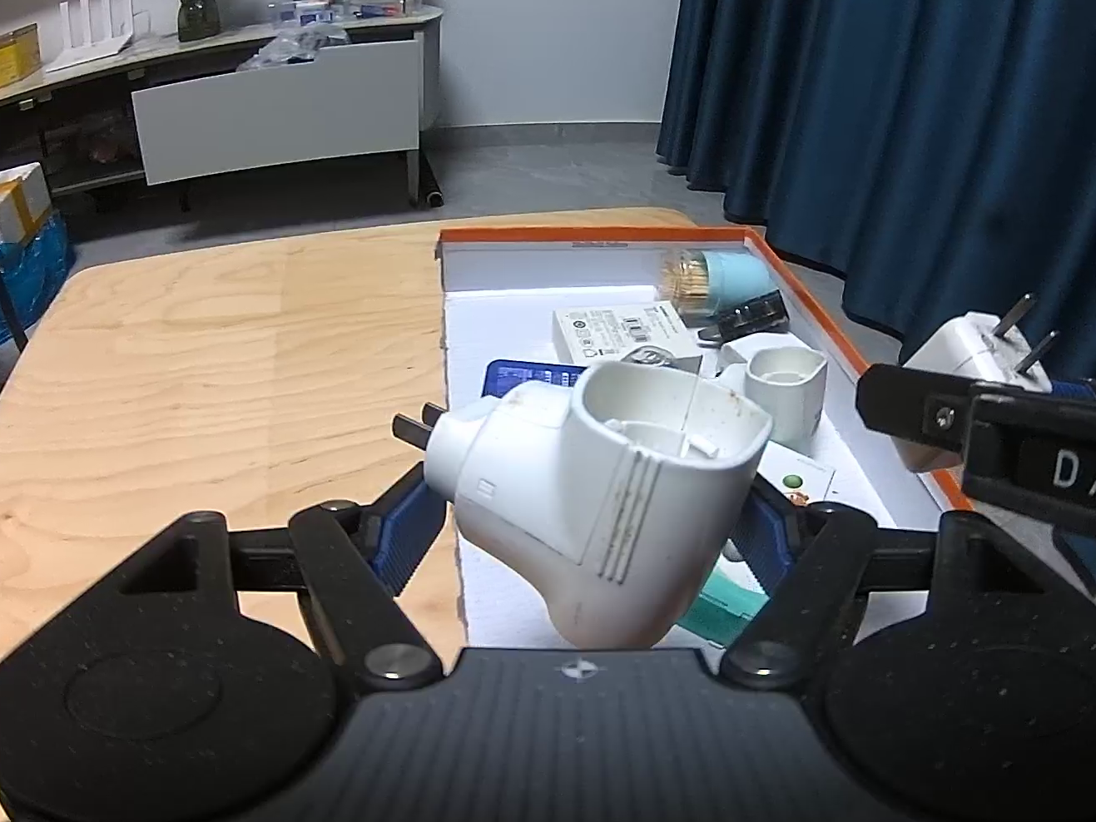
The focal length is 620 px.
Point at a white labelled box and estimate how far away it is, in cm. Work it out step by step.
Location: (620, 332)
Endpoints: (552, 329), (693, 337)
Size in pixels = √((693 − 552)² + (337 − 329)²) = 141 px
Actual size ≈ 7.8 cm
Depth = focal length × actual size ÷ size in pixels = 620 × 7.8 ÷ 141 = 34.3 cm
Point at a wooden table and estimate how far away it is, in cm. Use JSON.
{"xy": [170, 365], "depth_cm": 31.9}
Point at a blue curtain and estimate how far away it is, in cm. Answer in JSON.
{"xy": [1003, 57], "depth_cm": 73.2}
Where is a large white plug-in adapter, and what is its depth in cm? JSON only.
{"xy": [599, 498], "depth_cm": 10.8}
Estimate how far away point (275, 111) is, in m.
0.982
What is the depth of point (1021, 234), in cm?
78.3
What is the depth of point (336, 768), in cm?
4.2
